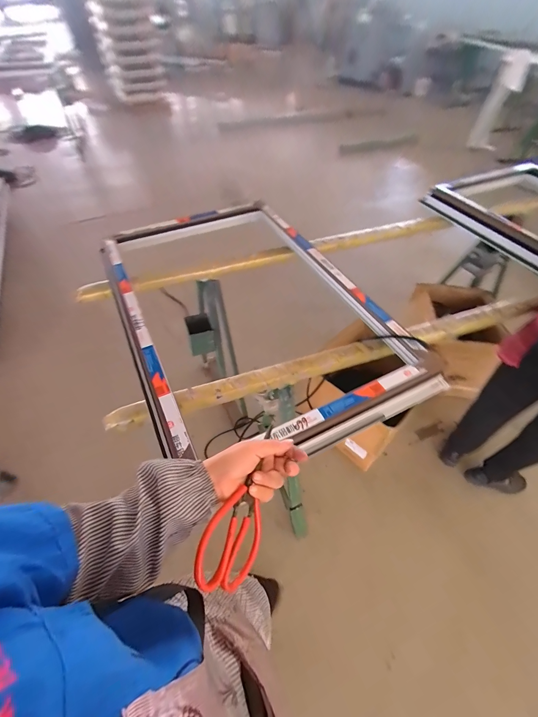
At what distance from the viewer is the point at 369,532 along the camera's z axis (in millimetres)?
1468

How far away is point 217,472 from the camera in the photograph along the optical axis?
14.83 inches

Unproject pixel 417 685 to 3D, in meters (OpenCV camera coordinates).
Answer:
(0.507, 1.118, 1.083)

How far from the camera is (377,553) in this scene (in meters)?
1.406

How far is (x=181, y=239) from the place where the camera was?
132.7cm

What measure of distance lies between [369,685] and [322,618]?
0.249 metres

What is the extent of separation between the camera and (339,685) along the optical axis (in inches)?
46.30

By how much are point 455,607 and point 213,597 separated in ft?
3.857

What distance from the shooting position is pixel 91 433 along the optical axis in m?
2.390

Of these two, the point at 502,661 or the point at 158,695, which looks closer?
the point at 158,695

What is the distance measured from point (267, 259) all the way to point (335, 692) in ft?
5.356

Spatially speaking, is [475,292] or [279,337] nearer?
[475,292]

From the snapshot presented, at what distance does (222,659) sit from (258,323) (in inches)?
77.21

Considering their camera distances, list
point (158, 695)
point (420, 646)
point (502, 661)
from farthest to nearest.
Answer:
point (420, 646), point (502, 661), point (158, 695)

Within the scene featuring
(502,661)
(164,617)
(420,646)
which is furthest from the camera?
(420,646)

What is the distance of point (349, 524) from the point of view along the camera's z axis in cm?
150.6

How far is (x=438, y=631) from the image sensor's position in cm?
115.9

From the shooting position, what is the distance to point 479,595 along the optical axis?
1.188 m

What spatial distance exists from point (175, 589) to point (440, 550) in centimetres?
135.6

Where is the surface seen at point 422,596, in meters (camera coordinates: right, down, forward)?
(0.607, 0.939, 1.249)

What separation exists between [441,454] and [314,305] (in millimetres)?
1167

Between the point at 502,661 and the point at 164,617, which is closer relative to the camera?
the point at 164,617

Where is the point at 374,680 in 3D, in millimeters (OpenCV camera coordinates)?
(383, 1164, 1144)
